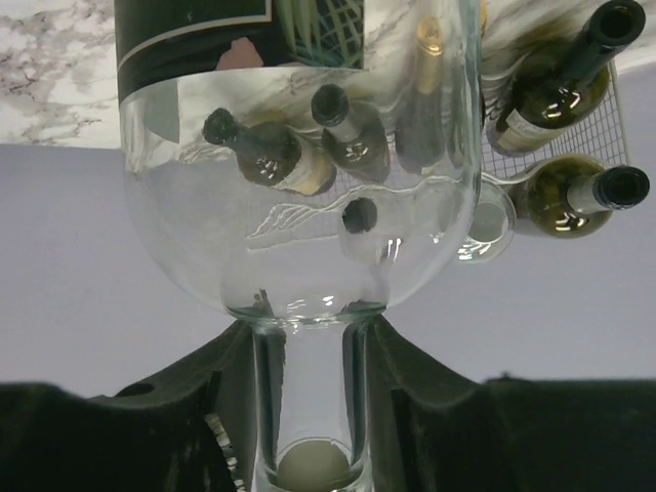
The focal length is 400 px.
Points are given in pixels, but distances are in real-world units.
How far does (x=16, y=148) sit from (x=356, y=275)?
0.52 meters

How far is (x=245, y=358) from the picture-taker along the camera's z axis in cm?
8.7

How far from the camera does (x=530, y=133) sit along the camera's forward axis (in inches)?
14.99

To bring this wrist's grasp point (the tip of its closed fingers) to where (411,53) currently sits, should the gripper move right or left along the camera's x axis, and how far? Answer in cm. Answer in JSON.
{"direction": "right", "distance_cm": 2.0}

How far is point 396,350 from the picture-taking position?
0.09m

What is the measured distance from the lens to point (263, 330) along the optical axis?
10.4 cm

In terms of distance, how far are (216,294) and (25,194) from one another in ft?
1.58

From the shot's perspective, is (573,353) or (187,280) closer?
(187,280)

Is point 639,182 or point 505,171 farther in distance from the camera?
point 505,171

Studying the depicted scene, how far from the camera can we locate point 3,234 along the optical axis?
17.04 inches

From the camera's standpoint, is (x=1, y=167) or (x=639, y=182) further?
(x=1, y=167)

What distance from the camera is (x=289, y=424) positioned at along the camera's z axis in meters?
0.11

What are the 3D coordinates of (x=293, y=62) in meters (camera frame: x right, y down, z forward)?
(-0.006, -0.031, 0.065)

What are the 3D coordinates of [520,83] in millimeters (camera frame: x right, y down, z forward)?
(162, -142, 342)

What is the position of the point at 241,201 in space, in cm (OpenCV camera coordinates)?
(-1.8, -0.9, 7.9)

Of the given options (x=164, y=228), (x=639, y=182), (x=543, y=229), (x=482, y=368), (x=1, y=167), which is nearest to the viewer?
(x=164, y=228)

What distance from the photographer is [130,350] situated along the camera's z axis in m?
0.51

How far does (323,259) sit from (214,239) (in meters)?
0.02

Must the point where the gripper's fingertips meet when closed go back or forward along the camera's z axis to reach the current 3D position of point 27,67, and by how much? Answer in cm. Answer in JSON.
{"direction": "forward", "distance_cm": 11.8}

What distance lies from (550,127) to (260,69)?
36.1cm

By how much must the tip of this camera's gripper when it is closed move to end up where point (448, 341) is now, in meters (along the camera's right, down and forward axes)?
(0.228, 0.156, 0.610)

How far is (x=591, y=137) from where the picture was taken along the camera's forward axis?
0.38m

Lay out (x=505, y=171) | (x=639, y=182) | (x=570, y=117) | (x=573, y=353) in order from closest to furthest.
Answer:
(x=639, y=182) < (x=570, y=117) < (x=505, y=171) < (x=573, y=353)

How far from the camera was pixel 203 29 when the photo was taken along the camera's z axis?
0.219ft

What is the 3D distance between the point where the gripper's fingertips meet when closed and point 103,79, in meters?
0.27

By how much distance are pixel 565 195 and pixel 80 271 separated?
52.3cm

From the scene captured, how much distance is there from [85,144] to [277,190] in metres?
0.46
